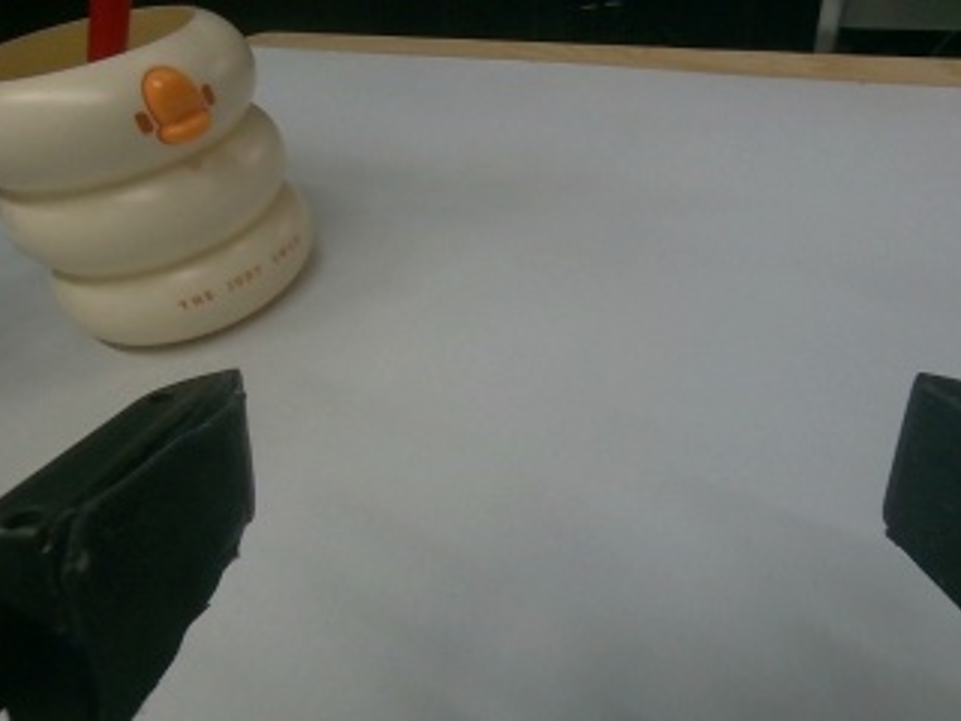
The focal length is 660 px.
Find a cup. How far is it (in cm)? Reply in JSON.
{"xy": [127, 148], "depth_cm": 19.8}
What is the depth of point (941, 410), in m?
0.073
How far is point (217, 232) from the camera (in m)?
0.227
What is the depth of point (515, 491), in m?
0.178
